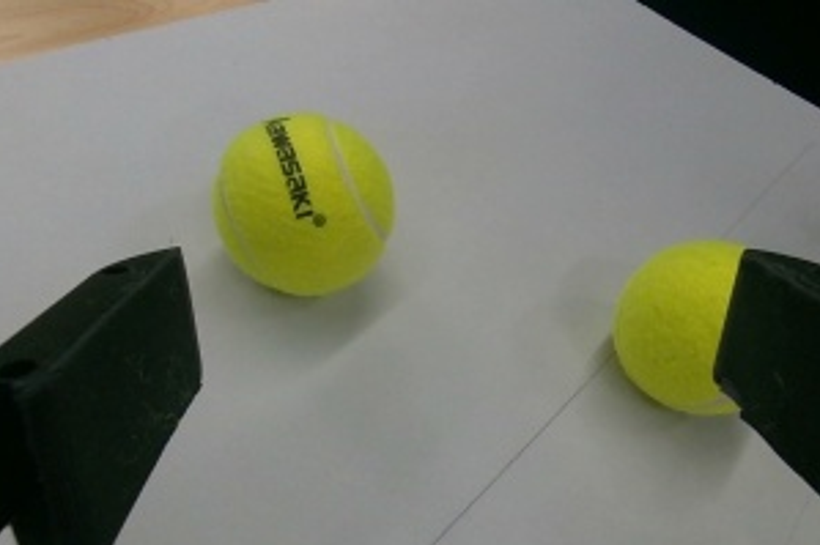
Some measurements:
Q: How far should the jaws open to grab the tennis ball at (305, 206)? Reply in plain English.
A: Edge to edge, the tennis ball at (305, 206) spans 6 centimeters.
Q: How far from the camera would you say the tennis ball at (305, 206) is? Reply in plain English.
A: The tennis ball at (305, 206) is at a depth of 19 centimeters.
